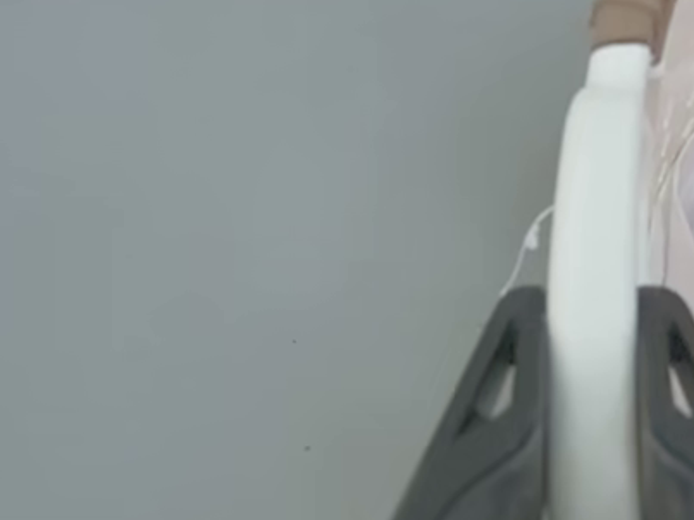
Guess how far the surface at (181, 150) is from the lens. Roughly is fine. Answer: The camera is 28 centimetres from the surface at (181, 150).
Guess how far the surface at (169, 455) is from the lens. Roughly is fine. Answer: The camera is 26 centimetres from the surface at (169, 455).
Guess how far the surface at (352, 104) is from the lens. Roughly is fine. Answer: The camera is 27 centimetres from the surface at (352, 104).
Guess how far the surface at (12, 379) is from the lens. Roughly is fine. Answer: The camera is 27 centimetres from the surface at (12, 379).
